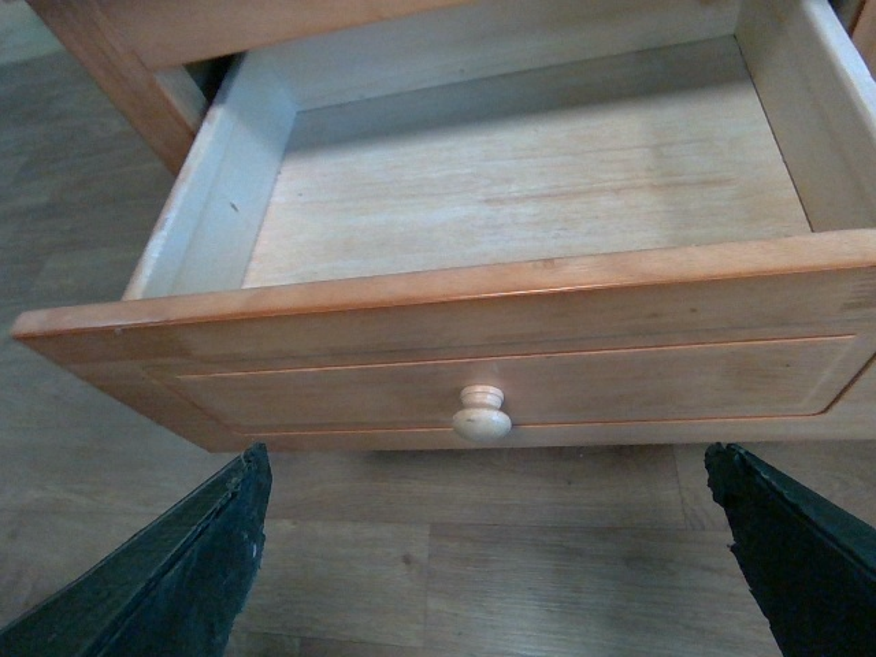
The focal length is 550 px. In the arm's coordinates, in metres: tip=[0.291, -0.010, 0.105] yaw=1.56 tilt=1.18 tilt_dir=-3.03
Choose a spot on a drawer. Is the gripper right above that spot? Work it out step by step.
Drawer: at (549, 366)
Spot straight below the gripper: below the image
Gap right in the image ≈ 0.012 m
Gap up in the image ≈ 0.072 m
Image right, in the arm's axes = (cos(yaw), sin(yaw)) = (cos(1.56), sin(1.56)) = (0.011, 1.000)
Image up, in the arm's axes = (-sin(yaw), cos(yaw)) = (-1.000, 0.011)
Move = gap right × image right + gap up × image up = 0.012 × (0.011, 1.000) + 0.072 × (-1.000, 0.011) = (-0.072, 0.013) m
New position = tip + move = (0.291, -0.010) + (-0.072, 0.013) = (0.219, 0.003) m
Length of the move = √((-0.072)² + 0.013²) = 0.073 m
Lined up (within 0.02 m)? 0.073 ≥ 0.02, so no
